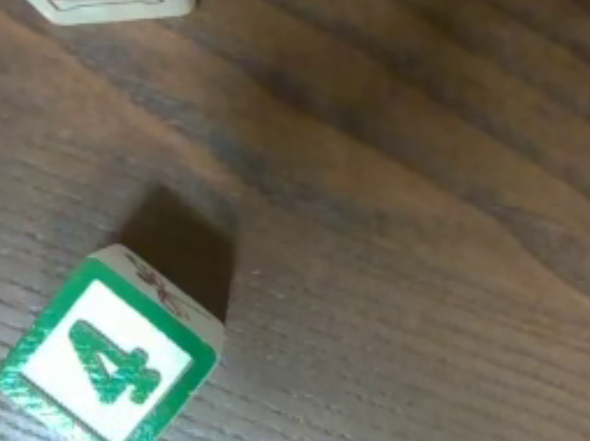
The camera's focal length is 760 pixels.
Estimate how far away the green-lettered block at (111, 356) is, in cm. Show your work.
Real size ~ 2.9 cm
Endpoints: (49, 307), (180, 411)
Apparent size = sqrt((180 - 49)**2 + (411 - 307)**2) = 167 px
Distance = focal length * real size / apparent size = 760 * 2.9 / 167 = 13.2 cm
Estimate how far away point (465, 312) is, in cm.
16.9
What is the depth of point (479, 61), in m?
0.160
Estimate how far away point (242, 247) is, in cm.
16.2
